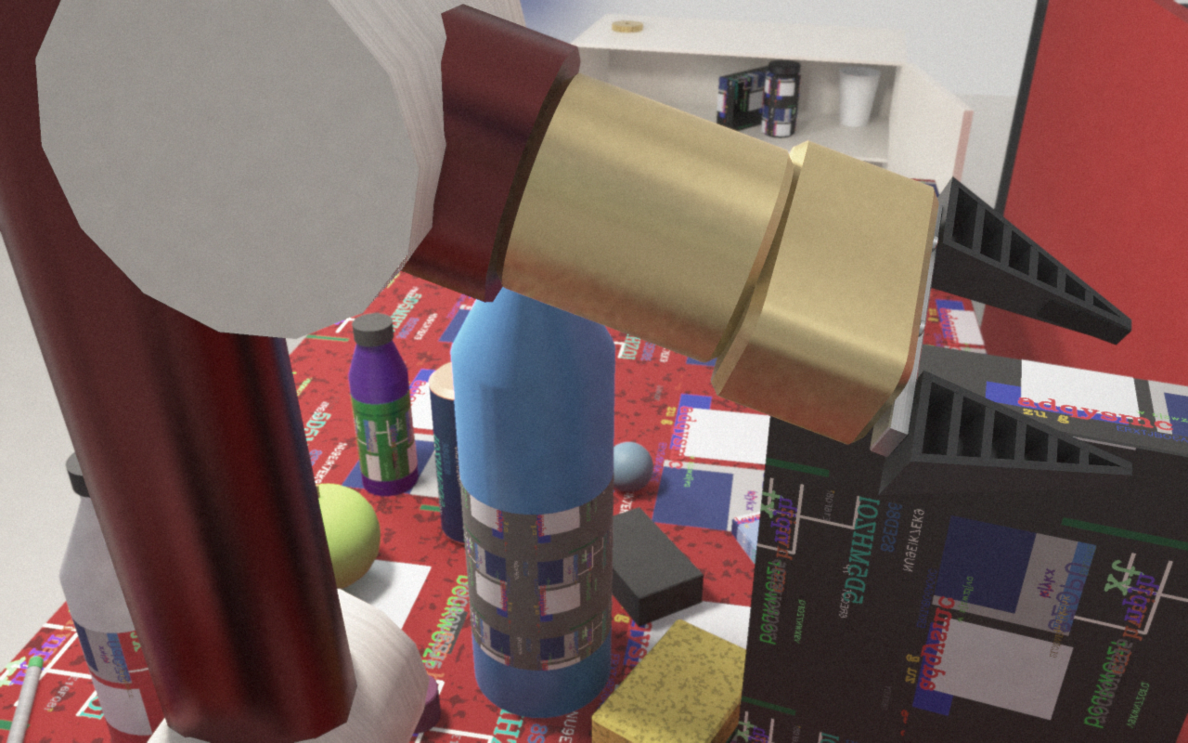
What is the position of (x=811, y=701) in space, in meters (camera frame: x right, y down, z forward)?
(0.103, 0.157, 0.493)

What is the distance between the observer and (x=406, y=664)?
1.649 ft

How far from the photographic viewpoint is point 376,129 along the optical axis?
0.838 ft

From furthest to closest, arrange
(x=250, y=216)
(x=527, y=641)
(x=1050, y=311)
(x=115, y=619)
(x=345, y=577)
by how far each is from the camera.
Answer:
(x=345, y=577) > (x=527, y=641) > (x=115, y=619) > (x=1050, y=311) > (x=250, y=216)

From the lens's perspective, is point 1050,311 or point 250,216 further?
point 1050,311

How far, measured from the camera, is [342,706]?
452mm

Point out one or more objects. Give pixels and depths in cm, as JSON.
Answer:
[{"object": "bottle", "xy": [536, 501], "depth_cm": 55.1}, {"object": "box", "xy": [651, 570], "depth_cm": 71.1}]

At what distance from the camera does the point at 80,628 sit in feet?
1.73

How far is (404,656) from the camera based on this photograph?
1.651 ft

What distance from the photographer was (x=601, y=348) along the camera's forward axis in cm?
53.8

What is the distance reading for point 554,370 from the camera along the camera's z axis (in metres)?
0.52

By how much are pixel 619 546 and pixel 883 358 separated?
476 millimetres

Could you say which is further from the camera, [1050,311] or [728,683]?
[728,683]

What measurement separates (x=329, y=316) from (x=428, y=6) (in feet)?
0.29

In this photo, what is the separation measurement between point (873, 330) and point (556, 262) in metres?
0.09

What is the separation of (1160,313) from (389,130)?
812 mm

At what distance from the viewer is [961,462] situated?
278 millimetres

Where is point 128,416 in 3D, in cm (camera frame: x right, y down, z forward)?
(-15.5, 1.5, 34.7)
